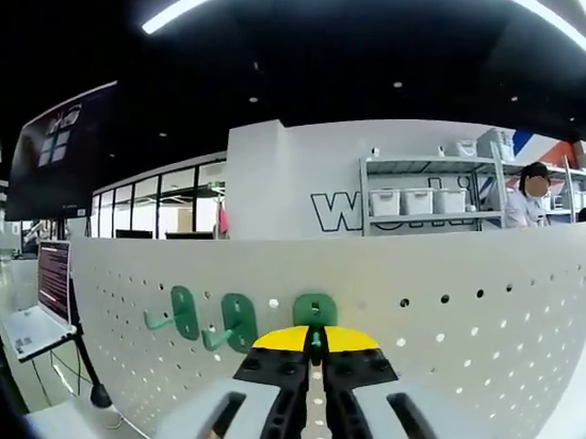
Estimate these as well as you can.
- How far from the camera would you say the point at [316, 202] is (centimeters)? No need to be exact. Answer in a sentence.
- The point at [316, 202] has a depth from the camera of 262 centimeters.
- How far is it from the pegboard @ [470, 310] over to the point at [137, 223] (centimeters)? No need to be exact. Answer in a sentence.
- A string stretched from the pegboard @ [470, 310] to the point at [137, 223] would measure 524 centimeters.
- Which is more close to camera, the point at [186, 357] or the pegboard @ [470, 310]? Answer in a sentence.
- Looking at the point at [186, 357] and the pegboard @ [470, 310], the camera sits closer to the pegboard @ [470, 310].
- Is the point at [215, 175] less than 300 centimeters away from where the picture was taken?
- no
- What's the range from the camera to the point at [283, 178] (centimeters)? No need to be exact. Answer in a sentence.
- The point at [283, 178] lies at roughly 269 centimeters from the camera.
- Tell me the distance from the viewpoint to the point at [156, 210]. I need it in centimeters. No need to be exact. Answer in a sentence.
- The range from the camera to the point at [156, 210] is 384 centimeters.
